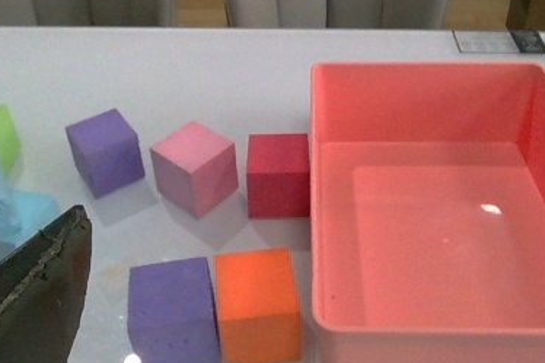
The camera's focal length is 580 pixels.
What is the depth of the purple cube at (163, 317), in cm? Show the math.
Real size: about 6.2 cm
Endpoints: (128, 322), (215, 311)
Apparent size = sqrt((215 - 128)^2 + (322 - 311)^2) = 88 px
Depth = focal length * real size / apparent size = 580 * 6.2 / 88 = 40.9 cm
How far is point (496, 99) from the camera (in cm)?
63.7
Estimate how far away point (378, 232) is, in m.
0.560
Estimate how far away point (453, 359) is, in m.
0.373
